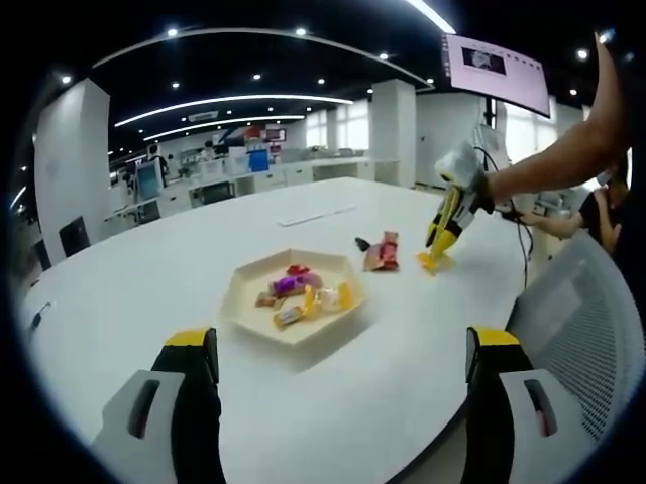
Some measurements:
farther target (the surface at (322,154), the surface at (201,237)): surface at (322,154)
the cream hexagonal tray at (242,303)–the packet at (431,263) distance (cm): 33.4
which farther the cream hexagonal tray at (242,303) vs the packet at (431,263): packet
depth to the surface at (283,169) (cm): 250.9
